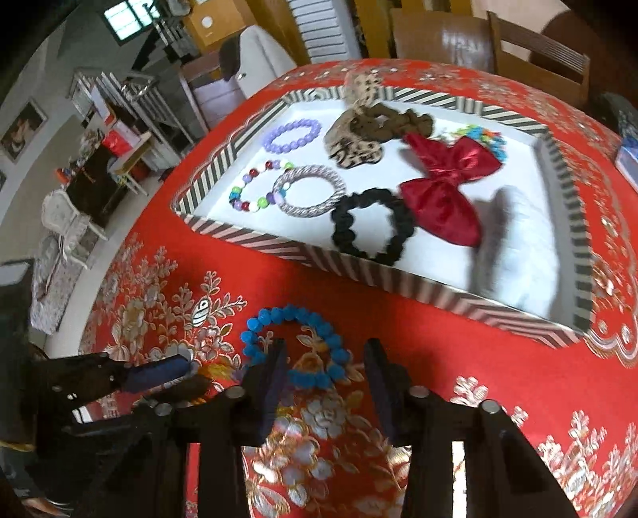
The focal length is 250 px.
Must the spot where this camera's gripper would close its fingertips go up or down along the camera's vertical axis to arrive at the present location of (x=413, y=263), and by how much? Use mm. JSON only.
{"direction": "up", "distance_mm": 49}

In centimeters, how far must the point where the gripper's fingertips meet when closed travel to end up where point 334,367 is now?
1.4

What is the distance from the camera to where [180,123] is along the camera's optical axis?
1.56 m

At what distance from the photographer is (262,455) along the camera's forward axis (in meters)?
0.13

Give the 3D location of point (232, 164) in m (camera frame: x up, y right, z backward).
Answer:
(0.130, -0.098, -0.235)

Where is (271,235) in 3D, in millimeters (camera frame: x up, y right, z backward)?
(29, -31, -146)

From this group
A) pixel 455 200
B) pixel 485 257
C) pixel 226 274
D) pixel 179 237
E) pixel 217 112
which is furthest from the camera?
pixel 217 112

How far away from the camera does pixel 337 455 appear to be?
117mm

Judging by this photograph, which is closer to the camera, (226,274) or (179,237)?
(226,274)

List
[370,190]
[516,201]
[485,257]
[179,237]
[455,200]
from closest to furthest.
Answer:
[516,201] → [485,257] → [455,200] → [370,190] → [179,237]

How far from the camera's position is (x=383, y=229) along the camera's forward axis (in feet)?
0.55

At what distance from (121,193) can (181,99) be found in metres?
1.50

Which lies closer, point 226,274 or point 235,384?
point 235,384

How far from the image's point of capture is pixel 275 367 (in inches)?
3.87

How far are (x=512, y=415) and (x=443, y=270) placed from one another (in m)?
0.11

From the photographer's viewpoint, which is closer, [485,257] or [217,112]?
[485,257]

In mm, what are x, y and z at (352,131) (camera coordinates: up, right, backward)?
(141, 29, -196)

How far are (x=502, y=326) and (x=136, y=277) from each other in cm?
34.9

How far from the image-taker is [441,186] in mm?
152

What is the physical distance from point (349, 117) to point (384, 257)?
149 millimetres

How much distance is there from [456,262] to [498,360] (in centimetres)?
6.9

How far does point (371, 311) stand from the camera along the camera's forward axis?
0.15 m

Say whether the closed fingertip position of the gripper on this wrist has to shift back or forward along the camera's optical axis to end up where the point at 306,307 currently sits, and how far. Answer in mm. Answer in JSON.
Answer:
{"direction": "forward", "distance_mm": 33}

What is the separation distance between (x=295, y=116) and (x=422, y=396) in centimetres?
34.4

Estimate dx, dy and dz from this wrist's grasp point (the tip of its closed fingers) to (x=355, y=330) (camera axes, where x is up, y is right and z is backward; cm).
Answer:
(0.8, 1.9, -1.8)

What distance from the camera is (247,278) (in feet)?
0.61

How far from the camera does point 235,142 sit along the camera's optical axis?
0.23 metres
